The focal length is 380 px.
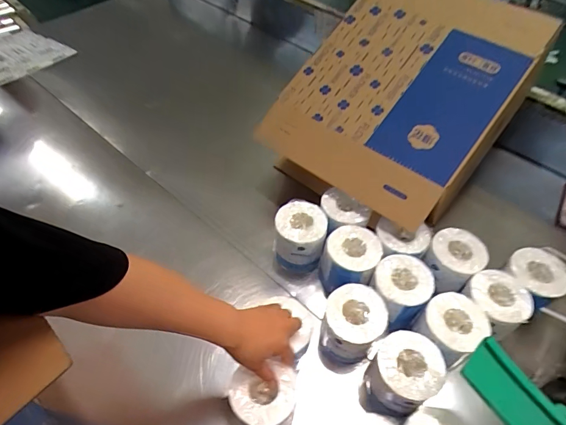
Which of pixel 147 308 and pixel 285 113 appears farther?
pixel 285 113

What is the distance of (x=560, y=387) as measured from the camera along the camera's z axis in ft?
1.828

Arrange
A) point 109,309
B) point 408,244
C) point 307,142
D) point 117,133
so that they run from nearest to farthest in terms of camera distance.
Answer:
point 109,309, point 408,244, point 307,142, point 117,133

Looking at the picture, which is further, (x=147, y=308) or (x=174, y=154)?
(x=174, y=154)

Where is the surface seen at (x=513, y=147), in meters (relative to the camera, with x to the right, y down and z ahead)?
(0.650, -0.183, 1.082)

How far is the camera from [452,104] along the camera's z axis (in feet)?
2.611

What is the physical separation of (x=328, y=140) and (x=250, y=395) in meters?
0.496

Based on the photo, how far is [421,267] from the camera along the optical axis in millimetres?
679

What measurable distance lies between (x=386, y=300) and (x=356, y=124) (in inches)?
14.01

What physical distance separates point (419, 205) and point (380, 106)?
0.731ft

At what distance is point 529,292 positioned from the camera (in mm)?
658

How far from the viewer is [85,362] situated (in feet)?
2.168

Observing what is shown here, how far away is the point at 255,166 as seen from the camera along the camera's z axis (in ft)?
3.868

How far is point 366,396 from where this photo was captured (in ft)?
2.111

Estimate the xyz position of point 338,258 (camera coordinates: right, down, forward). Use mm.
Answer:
(98, 82, 684)

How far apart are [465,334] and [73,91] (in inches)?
56.23

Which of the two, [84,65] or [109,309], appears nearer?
[109,309]

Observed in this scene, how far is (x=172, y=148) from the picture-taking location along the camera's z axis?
1371mm

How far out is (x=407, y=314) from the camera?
24.78 inches

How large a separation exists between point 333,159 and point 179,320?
0.453 meters

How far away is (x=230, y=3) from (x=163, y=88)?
1.412ft

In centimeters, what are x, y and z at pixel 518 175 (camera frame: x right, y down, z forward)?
(69.8, -11.0, 114.1)

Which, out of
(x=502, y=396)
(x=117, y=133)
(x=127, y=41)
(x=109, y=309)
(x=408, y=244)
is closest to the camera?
(x=109, y=309)
